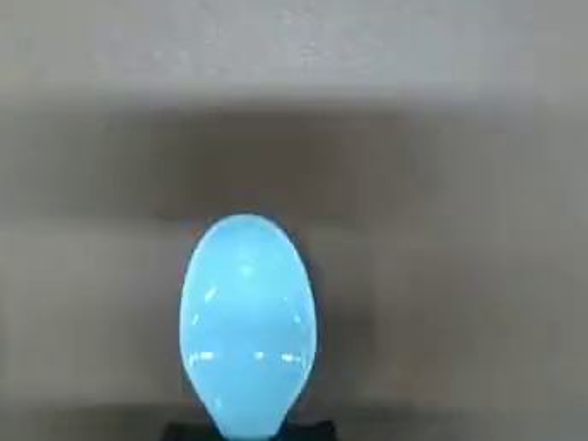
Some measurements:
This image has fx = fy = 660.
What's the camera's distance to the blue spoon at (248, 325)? Approximately 5.8 inches.
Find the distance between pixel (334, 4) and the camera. Approximately 6.1 inches.
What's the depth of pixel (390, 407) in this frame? Approximately 6.8 inches.
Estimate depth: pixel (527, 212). Approximately 6.4 inches.
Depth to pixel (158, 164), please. Approximately 6.4 inches.
